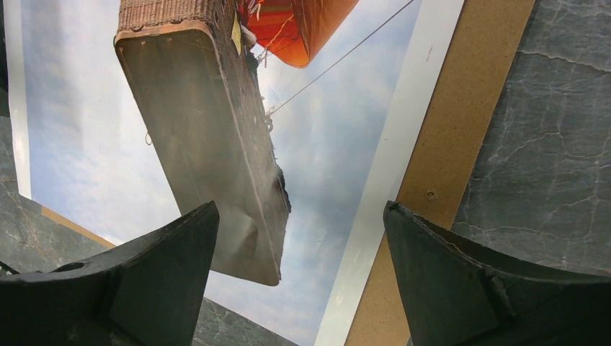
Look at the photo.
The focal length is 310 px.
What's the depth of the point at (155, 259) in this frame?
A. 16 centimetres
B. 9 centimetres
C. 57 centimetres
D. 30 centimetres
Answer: B
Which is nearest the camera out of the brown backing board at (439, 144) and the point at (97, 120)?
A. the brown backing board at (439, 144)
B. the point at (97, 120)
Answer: A
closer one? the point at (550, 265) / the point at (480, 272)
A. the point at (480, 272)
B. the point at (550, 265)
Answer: A
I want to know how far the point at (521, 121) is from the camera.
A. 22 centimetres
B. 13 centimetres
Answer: B
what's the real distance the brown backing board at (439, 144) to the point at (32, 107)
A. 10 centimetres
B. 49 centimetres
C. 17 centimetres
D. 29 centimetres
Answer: D
